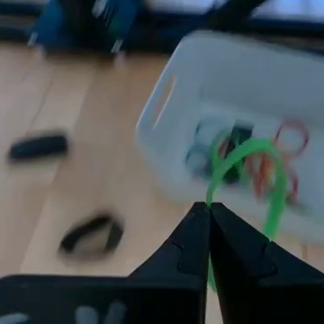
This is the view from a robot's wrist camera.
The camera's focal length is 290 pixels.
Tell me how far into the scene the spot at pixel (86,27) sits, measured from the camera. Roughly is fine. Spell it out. thirty-five centimetres
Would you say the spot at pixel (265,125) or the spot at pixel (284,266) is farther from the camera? the spot at pixel (265,125)
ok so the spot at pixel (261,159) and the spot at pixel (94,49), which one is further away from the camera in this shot the spot at pixel (94,49)
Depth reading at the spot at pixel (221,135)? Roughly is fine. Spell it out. thirty centimetres
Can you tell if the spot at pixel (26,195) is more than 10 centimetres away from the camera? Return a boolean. true
